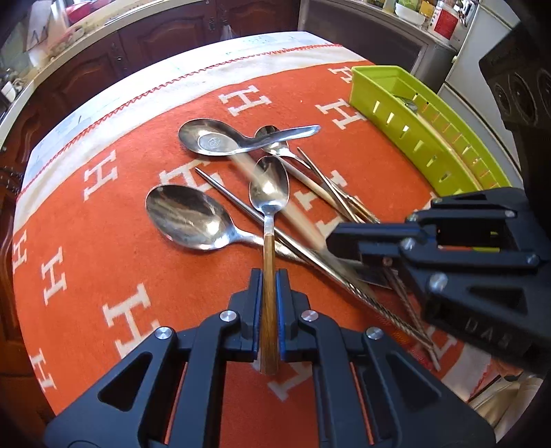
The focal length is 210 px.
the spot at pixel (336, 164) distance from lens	17.4 cm.
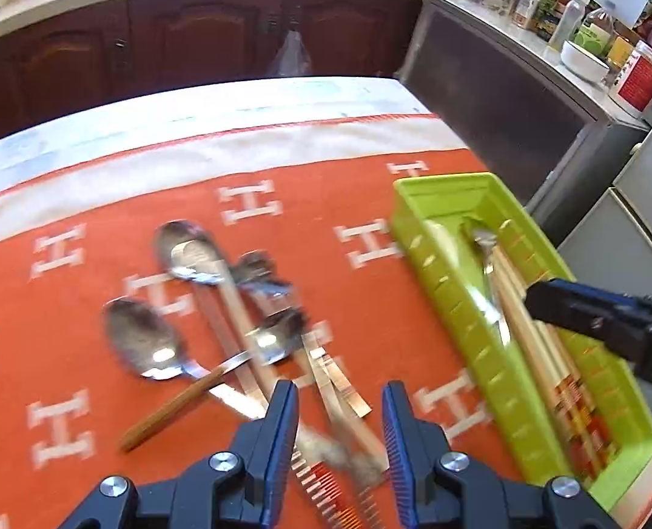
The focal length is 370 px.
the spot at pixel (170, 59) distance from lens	74.1 cm.
